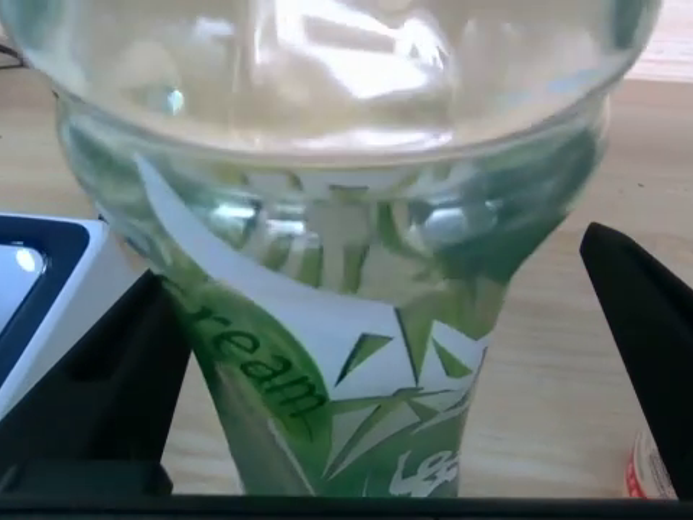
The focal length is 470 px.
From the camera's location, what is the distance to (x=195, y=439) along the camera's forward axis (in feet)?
0.608

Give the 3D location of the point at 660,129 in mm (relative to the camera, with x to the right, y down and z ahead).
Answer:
(221, -92, 320)

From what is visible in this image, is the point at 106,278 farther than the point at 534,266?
No

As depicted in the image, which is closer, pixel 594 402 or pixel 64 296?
pixel 64 296

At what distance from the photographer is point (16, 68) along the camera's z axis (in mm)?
411

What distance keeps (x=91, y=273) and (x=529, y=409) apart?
170 millimetres

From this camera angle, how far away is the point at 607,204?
27.1cm

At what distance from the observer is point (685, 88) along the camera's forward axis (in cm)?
35.7

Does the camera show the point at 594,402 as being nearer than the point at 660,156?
Yes

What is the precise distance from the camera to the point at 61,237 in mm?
166

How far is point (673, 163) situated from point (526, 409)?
0.213 metres

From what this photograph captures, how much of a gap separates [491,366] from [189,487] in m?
0.129

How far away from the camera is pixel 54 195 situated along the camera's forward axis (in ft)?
0.955

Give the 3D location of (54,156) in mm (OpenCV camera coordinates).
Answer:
(-194, -69, 321)

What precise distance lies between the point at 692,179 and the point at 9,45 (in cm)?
56.0

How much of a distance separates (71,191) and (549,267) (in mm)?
282

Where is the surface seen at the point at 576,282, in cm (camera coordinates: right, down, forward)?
(11.6, 1.1, 23.2)

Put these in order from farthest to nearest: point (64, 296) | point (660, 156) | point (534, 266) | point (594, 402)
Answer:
point (660, 156) → point (534, 266) → point (594, 402) → point (64, 296)

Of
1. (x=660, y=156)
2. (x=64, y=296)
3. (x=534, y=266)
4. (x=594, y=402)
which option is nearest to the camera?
(x=64, y=296)

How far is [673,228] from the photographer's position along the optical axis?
0.256 metres

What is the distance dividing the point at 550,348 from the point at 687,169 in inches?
7.12

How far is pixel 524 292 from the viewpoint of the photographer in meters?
0.229

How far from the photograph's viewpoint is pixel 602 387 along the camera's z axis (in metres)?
0.193
